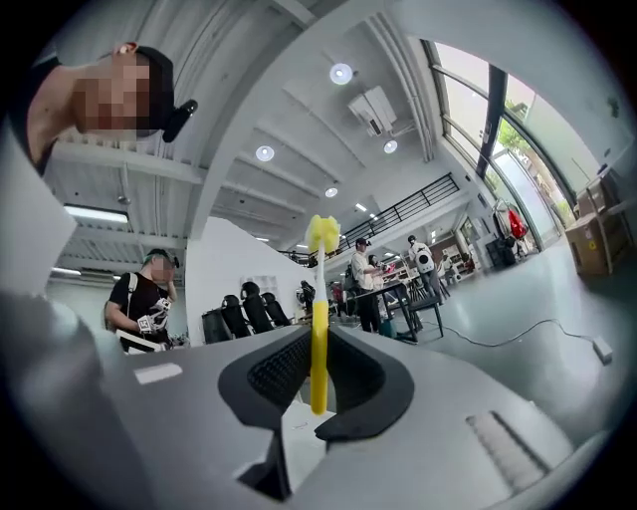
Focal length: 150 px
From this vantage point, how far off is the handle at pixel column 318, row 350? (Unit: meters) I'd estimate 0.104 m.
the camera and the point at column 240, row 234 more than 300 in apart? no
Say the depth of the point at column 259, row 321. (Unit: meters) Roughly 1.245 m from the viewpoint.
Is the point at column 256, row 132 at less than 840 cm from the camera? yes
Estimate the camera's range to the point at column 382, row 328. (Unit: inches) Estimated at 68.8 in.
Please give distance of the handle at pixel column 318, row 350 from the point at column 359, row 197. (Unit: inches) 278.7 in or so.
